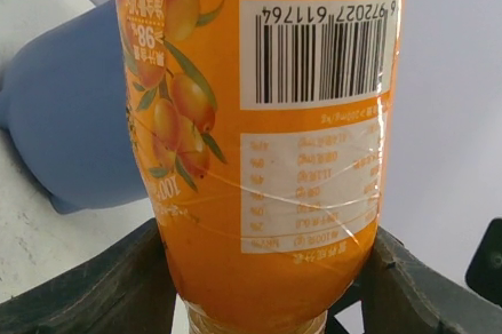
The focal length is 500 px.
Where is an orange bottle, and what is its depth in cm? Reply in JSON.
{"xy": [260, 14], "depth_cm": 8.4}
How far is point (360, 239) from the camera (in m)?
0.115
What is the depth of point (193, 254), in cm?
11.0
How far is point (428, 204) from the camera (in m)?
0.846
